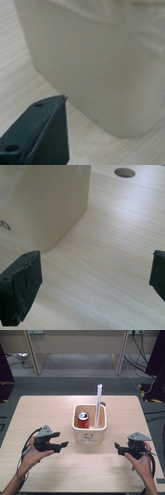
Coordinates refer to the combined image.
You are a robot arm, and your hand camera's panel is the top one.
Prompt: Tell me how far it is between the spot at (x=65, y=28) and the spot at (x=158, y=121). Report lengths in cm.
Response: They're about 11.0 cm apart.

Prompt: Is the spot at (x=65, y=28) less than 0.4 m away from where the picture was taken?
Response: yes

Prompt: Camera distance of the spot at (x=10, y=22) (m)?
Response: Around 0.344 m.

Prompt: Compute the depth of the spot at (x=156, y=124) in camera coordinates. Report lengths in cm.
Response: It's roughly 24.2 cm from the lens.

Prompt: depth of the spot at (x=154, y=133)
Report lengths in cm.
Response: The camera is 24.1 cm from the spot at (x=154, y=133).

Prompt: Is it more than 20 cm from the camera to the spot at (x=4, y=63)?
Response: yes

